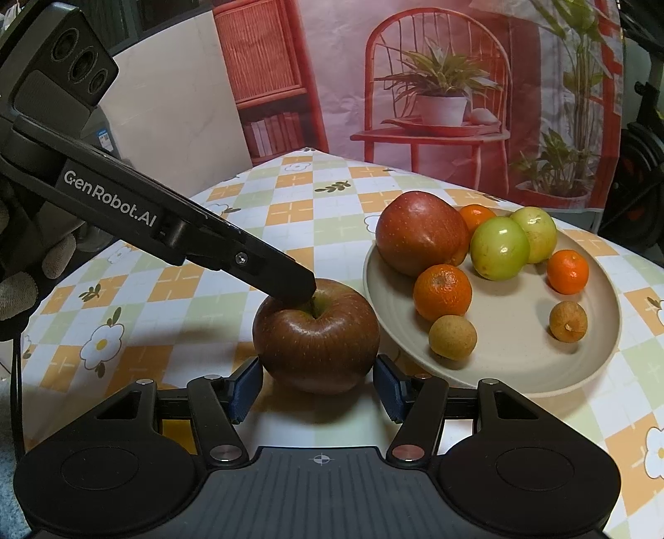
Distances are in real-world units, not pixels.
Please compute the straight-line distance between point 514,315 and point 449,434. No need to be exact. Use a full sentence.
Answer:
A string stretched from point 514,315 to point 449,434 would measure 102 millimetres.
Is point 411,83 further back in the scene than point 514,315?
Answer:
Yes
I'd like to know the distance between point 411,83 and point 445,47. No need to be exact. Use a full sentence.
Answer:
A string stretched from point 411,83 to point 445,47 would measure 144 millimetres.
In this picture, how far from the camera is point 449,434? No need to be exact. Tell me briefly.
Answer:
From the lens, point 449,434 is about 132 millimetres away.
